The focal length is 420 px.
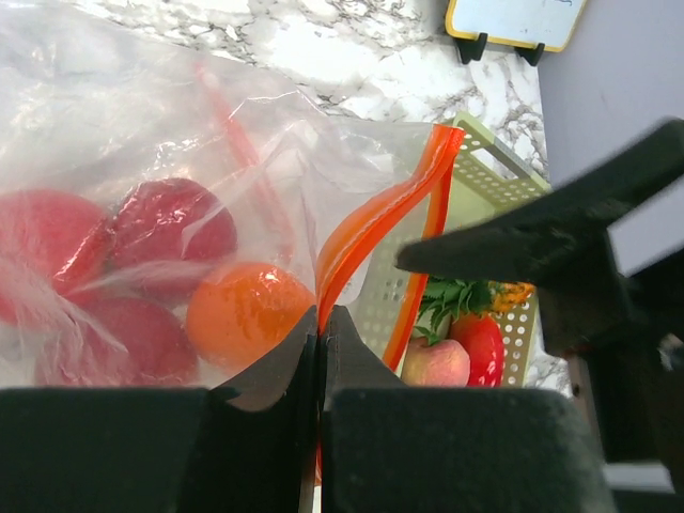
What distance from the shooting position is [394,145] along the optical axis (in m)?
0.457

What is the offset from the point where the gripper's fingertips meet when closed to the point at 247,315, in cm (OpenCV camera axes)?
(-4.7, 1.1, 8.1)

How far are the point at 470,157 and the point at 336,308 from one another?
0.385m

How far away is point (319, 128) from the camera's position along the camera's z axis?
1.316 ft

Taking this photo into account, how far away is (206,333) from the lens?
0.780 ft

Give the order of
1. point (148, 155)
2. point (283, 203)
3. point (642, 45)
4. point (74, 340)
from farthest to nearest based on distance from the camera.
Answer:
point (642, 45), point (283, 203), point (148, 155), point (74, 340)

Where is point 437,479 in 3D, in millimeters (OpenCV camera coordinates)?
(6, 15, 29)

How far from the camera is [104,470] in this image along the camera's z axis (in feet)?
0.097

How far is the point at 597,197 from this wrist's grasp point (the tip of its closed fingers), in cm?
11.3

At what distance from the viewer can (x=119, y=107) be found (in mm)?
297

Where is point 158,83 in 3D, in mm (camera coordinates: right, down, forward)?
(-141, -134, 313)

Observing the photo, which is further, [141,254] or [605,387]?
[141,254]

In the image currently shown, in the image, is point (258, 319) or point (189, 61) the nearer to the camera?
point (258, 319)

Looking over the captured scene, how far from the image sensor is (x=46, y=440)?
31mm

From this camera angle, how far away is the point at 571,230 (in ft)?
0.566

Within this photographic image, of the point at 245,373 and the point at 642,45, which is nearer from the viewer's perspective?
the point at 245,373

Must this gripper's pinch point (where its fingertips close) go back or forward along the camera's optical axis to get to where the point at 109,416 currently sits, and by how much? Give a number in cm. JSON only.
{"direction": "back", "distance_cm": 11.7}

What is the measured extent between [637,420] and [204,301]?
21.2cm

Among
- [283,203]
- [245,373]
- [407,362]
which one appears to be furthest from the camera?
[407,362]

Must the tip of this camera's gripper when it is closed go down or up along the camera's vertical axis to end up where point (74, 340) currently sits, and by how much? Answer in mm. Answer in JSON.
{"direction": "down", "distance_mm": 25}

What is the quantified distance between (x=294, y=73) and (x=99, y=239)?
0.794 feet

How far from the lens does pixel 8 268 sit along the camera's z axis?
0.215 meters

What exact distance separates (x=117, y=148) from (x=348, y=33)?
25.8 cm

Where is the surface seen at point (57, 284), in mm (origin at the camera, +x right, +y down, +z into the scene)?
(-152, 12, 218)

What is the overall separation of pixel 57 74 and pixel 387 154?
293mm

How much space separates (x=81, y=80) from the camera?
28.3 cm

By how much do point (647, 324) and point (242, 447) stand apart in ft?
0.576
